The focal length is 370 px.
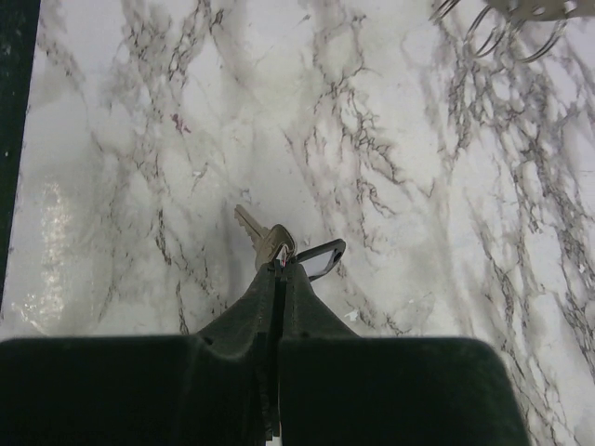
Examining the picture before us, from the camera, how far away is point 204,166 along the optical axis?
0.21m

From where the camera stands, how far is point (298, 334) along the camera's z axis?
3.07 inches

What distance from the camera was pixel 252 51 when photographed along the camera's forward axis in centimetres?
24.8

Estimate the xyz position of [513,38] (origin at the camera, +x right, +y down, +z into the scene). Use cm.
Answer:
(21.6, -19.0, 36.5)

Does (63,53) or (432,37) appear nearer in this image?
(63,53)

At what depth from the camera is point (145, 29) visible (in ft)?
0.73

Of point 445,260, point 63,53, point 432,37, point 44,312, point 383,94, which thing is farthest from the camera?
point 432,37

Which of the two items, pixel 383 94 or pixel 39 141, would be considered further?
pixel 383 94

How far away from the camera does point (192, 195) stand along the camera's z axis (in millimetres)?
206

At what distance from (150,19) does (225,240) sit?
5.88 inches

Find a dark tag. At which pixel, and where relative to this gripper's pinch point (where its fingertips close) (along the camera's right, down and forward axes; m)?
[320, 257], offset (0.015, -0.004, 0.026)

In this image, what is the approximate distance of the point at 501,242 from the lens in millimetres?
279

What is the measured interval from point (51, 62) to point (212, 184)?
110mm

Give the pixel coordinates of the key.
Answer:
(257, 232)

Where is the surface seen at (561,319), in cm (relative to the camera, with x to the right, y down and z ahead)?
(20.2, 7.3, 27.9)

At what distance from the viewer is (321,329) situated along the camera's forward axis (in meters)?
0.08

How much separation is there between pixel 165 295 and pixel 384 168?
167 millimetres

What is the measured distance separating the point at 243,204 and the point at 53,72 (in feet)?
0.41

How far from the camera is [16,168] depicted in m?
0.18
